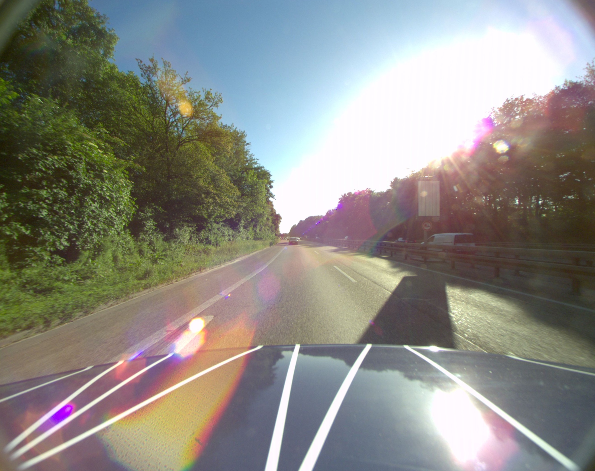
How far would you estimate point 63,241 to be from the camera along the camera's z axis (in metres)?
7.16

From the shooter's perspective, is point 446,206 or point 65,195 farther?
point 446,206

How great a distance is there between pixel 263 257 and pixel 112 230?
10.4 m

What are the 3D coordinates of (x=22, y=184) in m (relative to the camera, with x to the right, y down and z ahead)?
(-8.12, -1.49, 6.30)

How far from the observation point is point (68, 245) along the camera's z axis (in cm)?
776

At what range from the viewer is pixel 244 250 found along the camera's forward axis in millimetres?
20208

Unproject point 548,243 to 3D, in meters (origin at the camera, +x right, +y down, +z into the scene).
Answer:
(22.47, 0.73, 18.76)

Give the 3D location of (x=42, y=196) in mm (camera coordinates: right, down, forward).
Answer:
(-7847, -1179, 6547)

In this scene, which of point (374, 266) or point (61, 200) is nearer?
point (61, 200)

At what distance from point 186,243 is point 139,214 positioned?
4.71m

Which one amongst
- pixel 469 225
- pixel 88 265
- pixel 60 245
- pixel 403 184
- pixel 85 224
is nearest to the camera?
pixel 60 245

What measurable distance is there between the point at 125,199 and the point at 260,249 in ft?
63.2

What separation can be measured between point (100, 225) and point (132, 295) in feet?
15.0

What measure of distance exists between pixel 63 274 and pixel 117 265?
3.62m

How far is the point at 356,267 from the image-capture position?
35.9 feet

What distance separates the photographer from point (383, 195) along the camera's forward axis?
55.2 metres

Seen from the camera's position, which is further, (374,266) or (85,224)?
(374,266)

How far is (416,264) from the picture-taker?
11755 mm

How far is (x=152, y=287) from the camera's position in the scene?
22.9 ft

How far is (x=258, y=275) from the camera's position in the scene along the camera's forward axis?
9704 millimetres

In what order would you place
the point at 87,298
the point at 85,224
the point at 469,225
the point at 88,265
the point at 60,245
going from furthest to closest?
1. the point at 469,225
2. the point at 88,265
3. the point at 85,224
4. the point at 60,245
5. the point at 87,298

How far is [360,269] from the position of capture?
1019 cm

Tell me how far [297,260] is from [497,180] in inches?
960
